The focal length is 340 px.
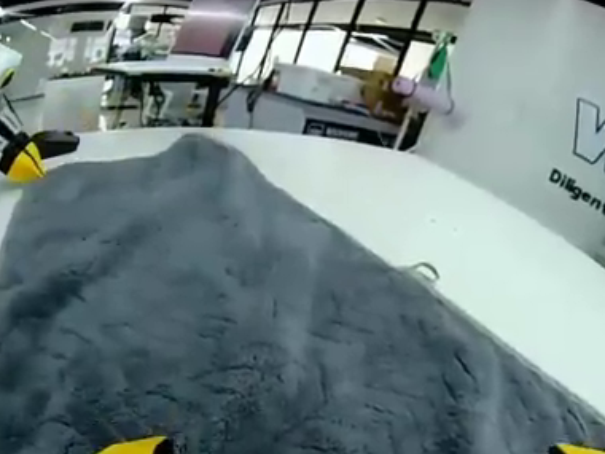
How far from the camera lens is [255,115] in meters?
2.66

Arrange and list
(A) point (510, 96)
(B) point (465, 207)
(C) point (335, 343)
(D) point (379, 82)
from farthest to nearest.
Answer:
(D) point (379, 82), (A) point (510, 96), (B) point (465, 207), (C) point (335, 343)

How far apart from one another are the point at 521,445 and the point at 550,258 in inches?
19.80

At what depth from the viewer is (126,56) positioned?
340.7 cm

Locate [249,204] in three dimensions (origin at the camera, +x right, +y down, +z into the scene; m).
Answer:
(-0.050, -0.022, 0.314)

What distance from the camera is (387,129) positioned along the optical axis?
265.3cm

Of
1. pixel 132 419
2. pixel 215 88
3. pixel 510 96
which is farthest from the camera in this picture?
pixel 510 96

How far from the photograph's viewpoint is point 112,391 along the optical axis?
12.1cm

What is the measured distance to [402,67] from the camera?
3.61m

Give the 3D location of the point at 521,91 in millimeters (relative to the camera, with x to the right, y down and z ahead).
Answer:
(1614, -1163, 2089)

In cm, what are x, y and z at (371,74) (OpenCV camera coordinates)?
(54.2, -135.7, 269.2)

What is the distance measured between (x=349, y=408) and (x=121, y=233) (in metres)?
0.21

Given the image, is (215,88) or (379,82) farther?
(379,82)

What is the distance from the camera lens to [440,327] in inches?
8.23

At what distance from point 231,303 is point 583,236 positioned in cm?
262.9

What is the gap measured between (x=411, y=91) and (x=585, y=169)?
1.39m

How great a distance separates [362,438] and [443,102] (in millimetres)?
2484

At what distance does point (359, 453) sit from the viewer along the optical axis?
0.12 meters

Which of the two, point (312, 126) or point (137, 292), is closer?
point (137, 292)

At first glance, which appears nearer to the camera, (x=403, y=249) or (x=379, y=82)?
(x=403, y=249)

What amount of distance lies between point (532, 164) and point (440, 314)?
255.2 centimetres

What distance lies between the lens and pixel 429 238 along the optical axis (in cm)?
38.8

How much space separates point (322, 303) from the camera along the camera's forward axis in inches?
8.09
